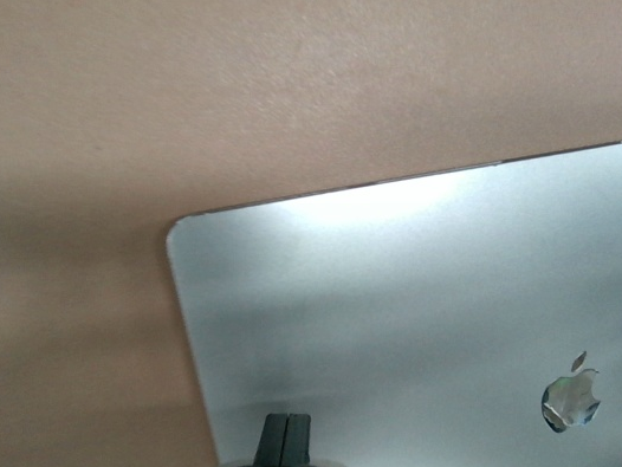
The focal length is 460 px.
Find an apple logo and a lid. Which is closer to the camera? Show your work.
Apple logo: at (570, 400), depth: about 20.9 cm
Lid: at (432, 298), depth: about 17.9 cm
Compare the depths: 17.9 < 20.9
Closer to the camera: lid
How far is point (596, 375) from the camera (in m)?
0.209
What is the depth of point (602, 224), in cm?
19.0
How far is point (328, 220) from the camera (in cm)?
16.2
